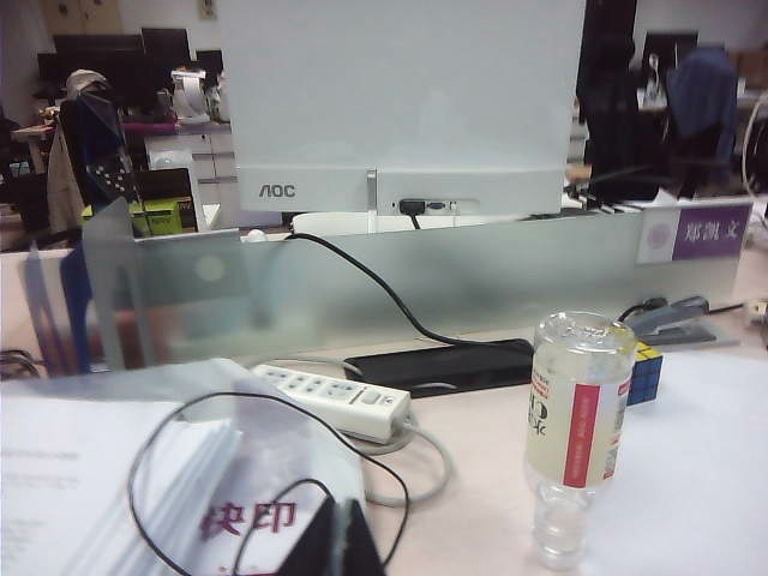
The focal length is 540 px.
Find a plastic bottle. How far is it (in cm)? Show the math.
Location: (585, 351)
Edge pixels: (529, 437), (617, 444)
Apparent span = √((617 - 529)² + (444 - 437)²) = 88 px
Physical span ≈ 5.8 cm
Distance from the camera = focal length · physical span / apparent span = 540 · 5.8 / 88 = 35.6 cm
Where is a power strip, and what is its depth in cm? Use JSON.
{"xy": [366, 411], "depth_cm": 54.5}
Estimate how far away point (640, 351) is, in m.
0.62
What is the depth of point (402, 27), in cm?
78.2
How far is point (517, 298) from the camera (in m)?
0.80
